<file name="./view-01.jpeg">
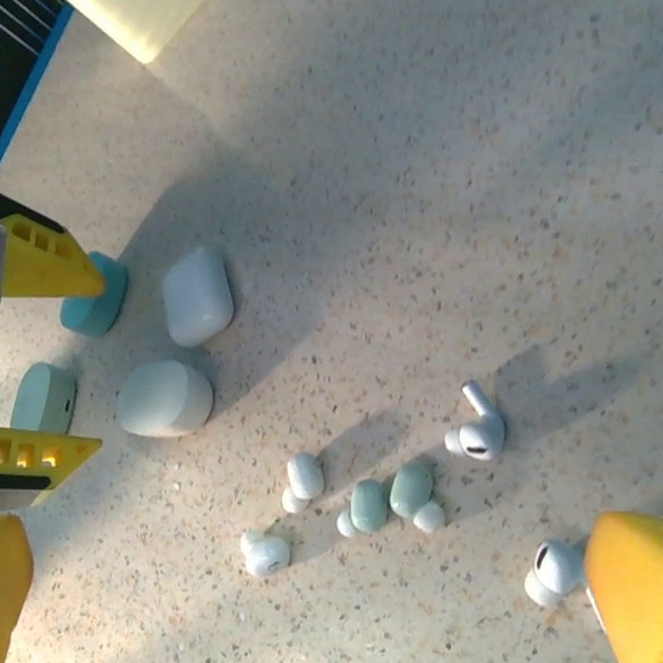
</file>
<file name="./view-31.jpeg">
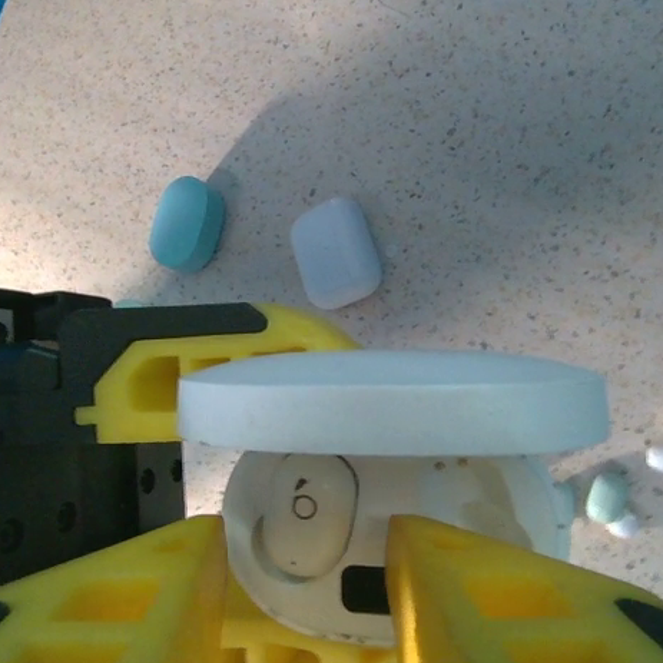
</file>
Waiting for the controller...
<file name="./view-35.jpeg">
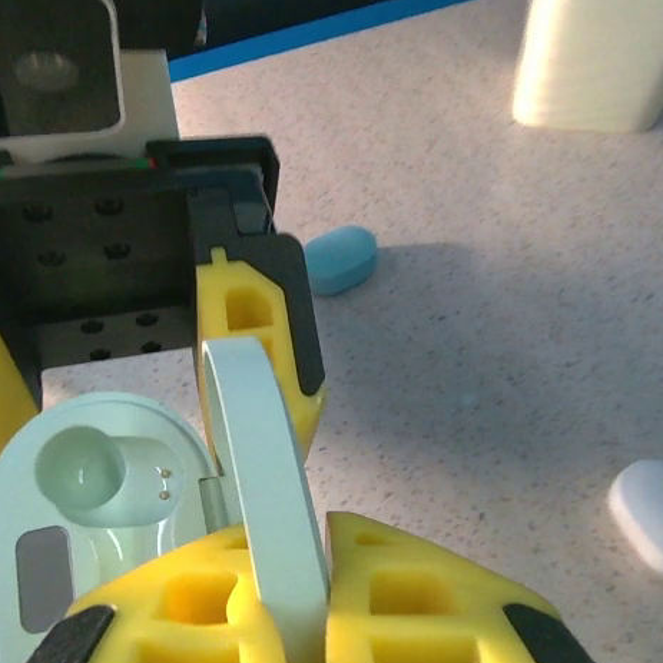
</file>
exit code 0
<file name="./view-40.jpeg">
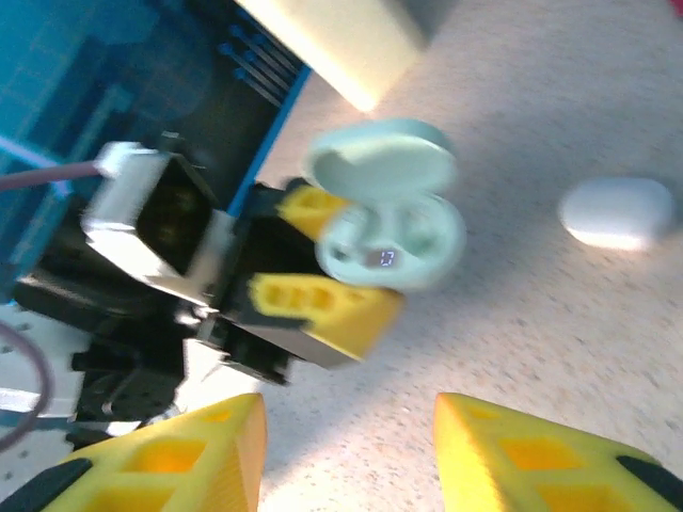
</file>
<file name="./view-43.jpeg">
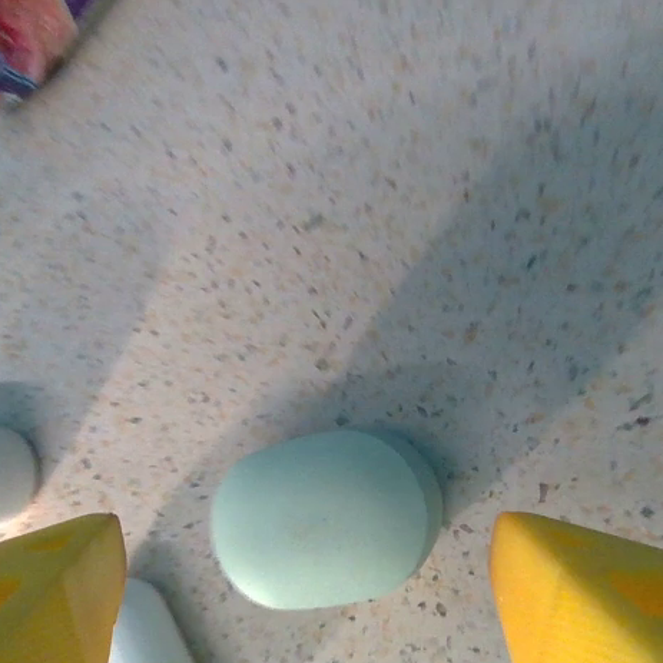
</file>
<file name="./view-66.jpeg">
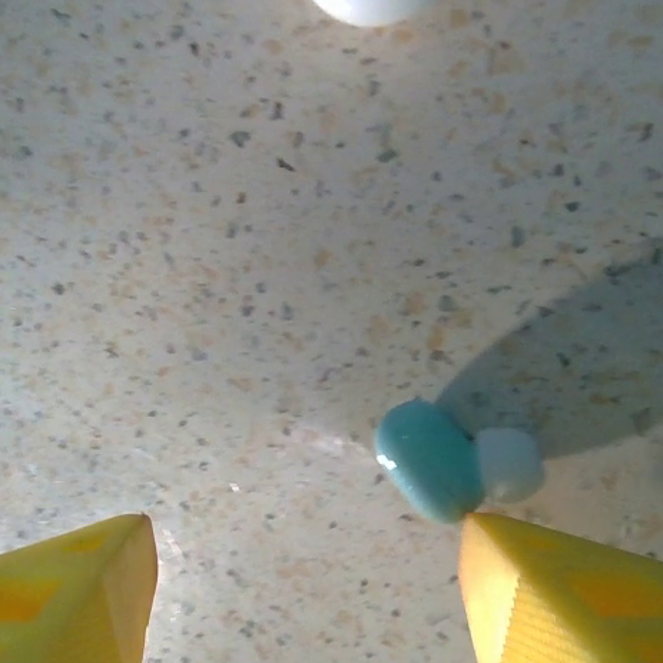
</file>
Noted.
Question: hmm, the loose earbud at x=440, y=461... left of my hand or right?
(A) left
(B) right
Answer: (B)

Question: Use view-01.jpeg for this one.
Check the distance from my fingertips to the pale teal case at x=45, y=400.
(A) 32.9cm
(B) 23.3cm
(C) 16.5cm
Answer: (A)

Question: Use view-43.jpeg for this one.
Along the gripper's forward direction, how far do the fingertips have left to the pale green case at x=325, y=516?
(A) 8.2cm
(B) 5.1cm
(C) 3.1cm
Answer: (C)

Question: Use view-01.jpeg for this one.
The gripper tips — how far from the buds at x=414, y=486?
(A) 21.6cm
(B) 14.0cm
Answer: (B)

